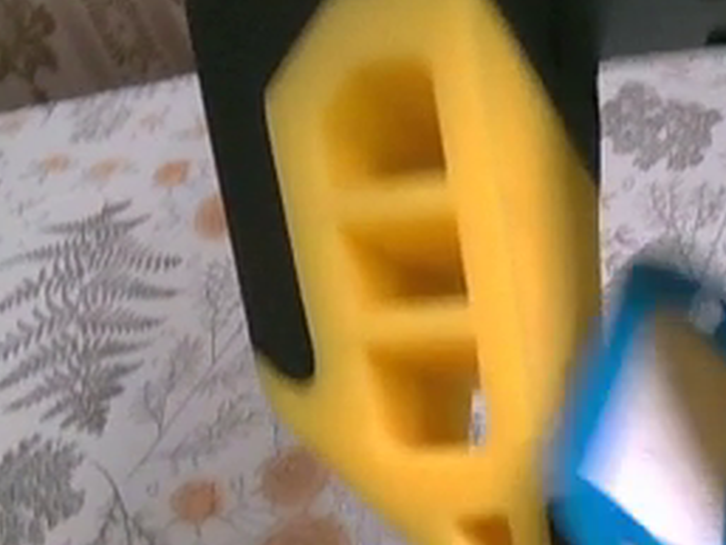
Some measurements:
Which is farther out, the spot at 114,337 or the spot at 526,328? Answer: spot at 114,337
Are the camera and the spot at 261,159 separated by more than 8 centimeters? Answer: Yep
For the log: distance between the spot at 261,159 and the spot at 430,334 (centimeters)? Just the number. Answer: 2.2
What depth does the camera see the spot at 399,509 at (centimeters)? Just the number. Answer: 10.0
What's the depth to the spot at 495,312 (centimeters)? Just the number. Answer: 9.5
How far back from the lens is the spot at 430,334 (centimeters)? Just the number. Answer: 9.7
